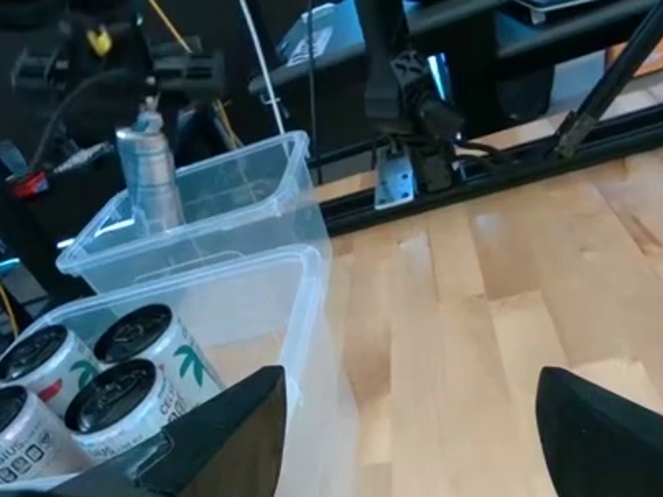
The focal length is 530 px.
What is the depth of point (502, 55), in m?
0.912
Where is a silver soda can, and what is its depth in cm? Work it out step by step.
Pixel: (129, 404)
Edges: (74, 440), (163, 380)
Apparent size = √((163 − 74)² + (440 − 380)²) = 107 px
Real size ≈ 5.0 cm
Distance from the camera = focal length × real size / apparent size = 530 × 5.0 / 107 = 24.8 cm
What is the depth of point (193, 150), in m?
2.225
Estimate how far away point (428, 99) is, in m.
0.594
